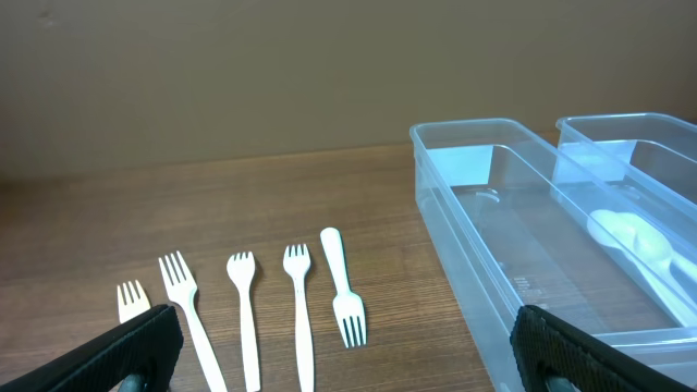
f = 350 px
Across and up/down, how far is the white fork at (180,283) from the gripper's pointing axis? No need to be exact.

Left 0.17 m / down 0.16 m.

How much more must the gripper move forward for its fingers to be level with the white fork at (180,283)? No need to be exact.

About 0.21 m.

